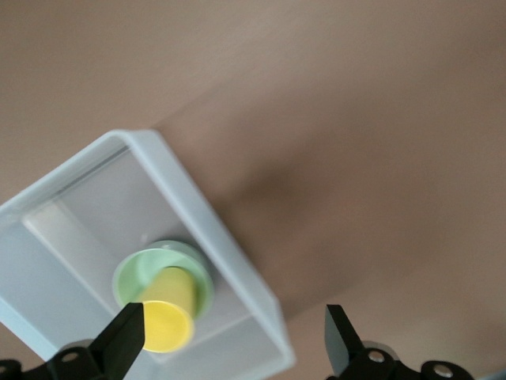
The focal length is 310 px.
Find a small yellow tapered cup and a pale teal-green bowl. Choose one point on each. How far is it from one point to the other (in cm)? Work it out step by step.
Small yellow tapered cup: pixel (168, 313), depth ≈ 34.7 cm
Pale teal-green bowl: pixel (134, 273), depth ≈ 42.1 cm
Gap across the image ≈ 7.2 cm
Depth gap = 42.1 - 34.7 = 7.4 cm
Distance = sqrt(gap across the image^2 + depth gap^2) = sqrt(7.2^2 + 7.4^2) = 10.3 cm
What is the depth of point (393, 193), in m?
0.40
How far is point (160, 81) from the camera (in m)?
0.35
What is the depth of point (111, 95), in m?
0.36
